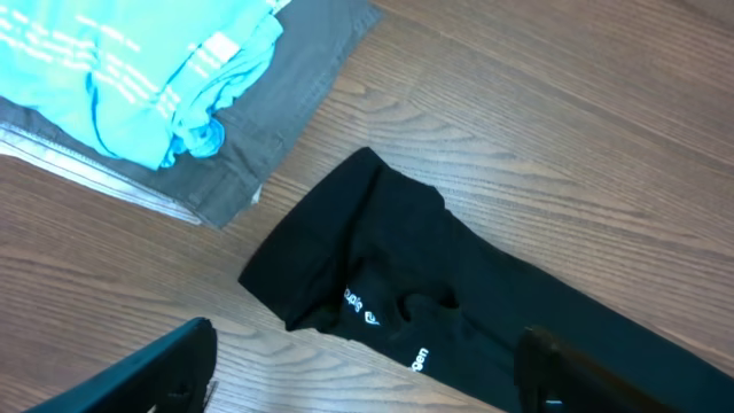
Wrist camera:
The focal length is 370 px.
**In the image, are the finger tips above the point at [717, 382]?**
yes

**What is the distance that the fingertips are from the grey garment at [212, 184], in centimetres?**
25.5

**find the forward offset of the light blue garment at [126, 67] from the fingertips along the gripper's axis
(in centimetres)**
23.0

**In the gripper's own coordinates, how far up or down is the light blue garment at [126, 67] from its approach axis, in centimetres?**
4.4 up

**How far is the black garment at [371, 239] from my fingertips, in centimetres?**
30.2

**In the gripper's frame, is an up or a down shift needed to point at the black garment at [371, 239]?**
down

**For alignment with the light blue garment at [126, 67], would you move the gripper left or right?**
left

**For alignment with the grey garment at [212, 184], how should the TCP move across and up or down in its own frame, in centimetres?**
12.9 left and 4.6 down

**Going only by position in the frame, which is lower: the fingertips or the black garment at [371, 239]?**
the fingertips

